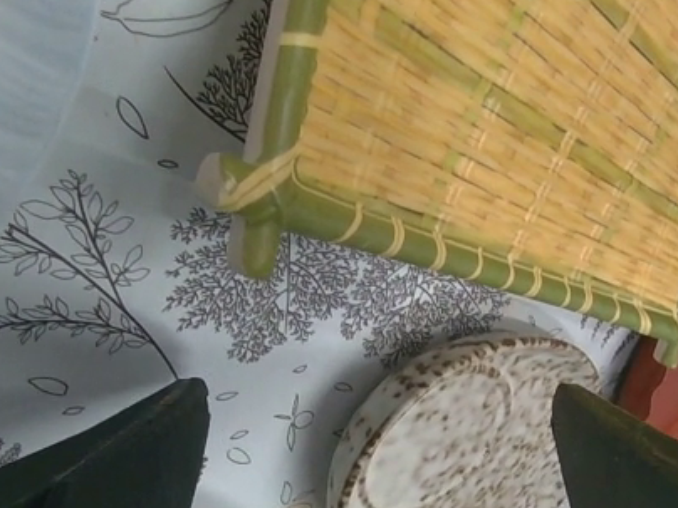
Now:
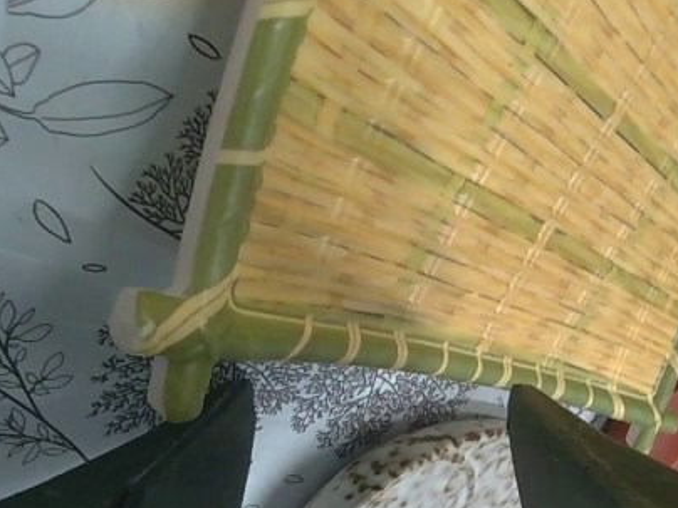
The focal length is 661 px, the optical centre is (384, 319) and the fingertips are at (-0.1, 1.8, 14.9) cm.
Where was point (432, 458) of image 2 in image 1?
[471, 361]
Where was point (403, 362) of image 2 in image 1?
[442, 262]
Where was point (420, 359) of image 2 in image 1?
[457, 261]
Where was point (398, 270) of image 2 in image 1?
[434, 170]
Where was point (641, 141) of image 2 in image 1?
[655, 52]
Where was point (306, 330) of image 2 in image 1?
[357, 216]
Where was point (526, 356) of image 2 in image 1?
[554, 267]
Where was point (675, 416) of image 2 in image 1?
out of view
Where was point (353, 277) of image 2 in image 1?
[395, 172]
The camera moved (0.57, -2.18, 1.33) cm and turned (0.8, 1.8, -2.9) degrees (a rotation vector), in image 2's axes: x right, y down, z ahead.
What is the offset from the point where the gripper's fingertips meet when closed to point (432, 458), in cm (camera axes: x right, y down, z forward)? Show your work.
Same point in image 1: (471, 361)
Lens distortion: small
With the camera's turn undone = (471, 361) rotated by (-0.8, -1.8, 2.9) degrees = (448, 374)
Disparity in y = 374 − 458 = -84 px
Pixels from centre = 374 − 319 = 55 px
Depth = (focal length × move down − pixels from centre × move ahead) ÷ disparity = (661 × (-2.18) − 55 × 1.33) ÷ (-84) = (-1440.98 − 73.15) ÷ (-84) = -1514.13 ÷ (-84) = 18.0 cm
Right of the camera = (x − centre x) × depth ÷ focal length = (432 − 384) × 18.0 ÷ 661 = 1.3 cm
Down from the camera = (y − centre y) × depth ÷ focal length = (458 − 319) × 18.0 ÷ 661 = 3.8 cm
Offset = (right, down, depth) − fingertips = (1.3, 3.8, 18.0) − (-0.1, 1.8, 14.9) = (1.4, 2.0, 3.1) cm
Would the fingertips close on that exact spot? no
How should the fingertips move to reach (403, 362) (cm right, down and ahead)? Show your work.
Same point in image 1: (442, 262)
Lens distortion: small
With the camera's turn undone = (442, 262) rotated by (-0.8, -1.8, 2.9) degrees = (424, 274)
Disparity in y = 274 − 362 = -88 px
Pixels from centre = 274 − 319 = -45 px
Depth = (focal length × move down − pixels from centre × move ahead) ÷ disparity = (661 × (-2.18) − (-45) × 1.33) ÷ (-88) = (-1440.98 − (-59.85)) ÷ (-88) = -1381.13 ÷ (-88) = 15.7 cm
Right of the camera = (x − centre x) × depth ÷ focal length = (403 − 384) × 15.7 ÷ 661 = 0.5 cm
Down from the camera = (y − centre y) × depth ÷ focal length = (362 − 319) × 15.7 ÷ 661 = 1.0 cm
Offset = (right, down, depth) − fingertips = (0.5, 1.0, 15.7) − (-0.1, 1.8, 14.9) = (0.6, -0.8, 0.8) cm
Would the fingertips close on that exact spot? maybe
